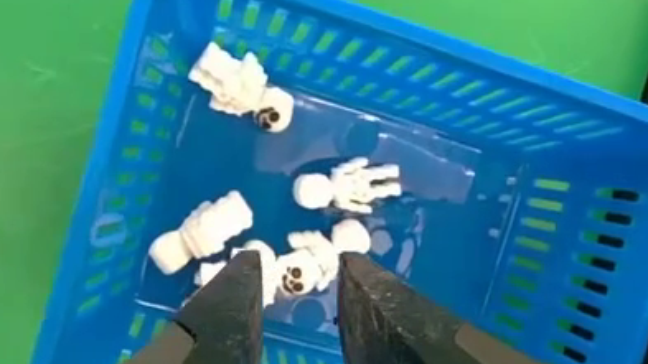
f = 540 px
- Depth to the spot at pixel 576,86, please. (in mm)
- 142 mm
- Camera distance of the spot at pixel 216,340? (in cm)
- 6.8 cm
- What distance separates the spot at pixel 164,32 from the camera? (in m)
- 0.134 m
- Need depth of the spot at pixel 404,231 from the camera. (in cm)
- 19.3 cm
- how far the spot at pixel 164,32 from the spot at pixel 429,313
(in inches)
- 3.8 in
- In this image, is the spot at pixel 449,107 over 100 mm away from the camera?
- Yes
